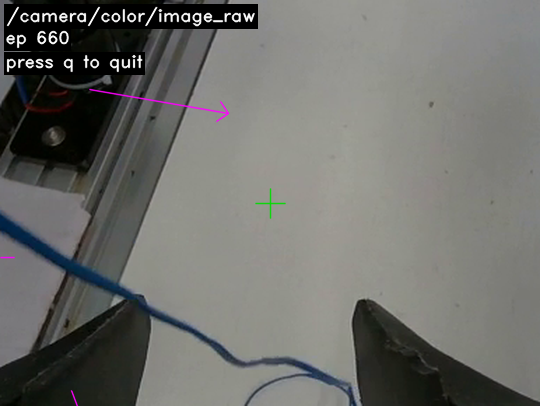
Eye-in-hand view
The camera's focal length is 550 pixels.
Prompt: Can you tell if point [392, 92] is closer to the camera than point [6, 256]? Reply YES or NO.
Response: NO

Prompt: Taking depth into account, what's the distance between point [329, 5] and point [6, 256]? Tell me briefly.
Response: About 37.5 centimeters apart.

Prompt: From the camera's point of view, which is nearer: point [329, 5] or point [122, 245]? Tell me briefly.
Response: Closer: point [122, 245]

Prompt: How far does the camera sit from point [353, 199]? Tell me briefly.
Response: It's 43.6 centimeters away.

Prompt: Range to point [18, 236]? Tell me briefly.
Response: 41.8 centimeters.

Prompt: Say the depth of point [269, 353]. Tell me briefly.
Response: Estimated at 37.2 centimeters.

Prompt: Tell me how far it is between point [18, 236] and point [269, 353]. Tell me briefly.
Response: About 21.2 centimeters, straight-line.

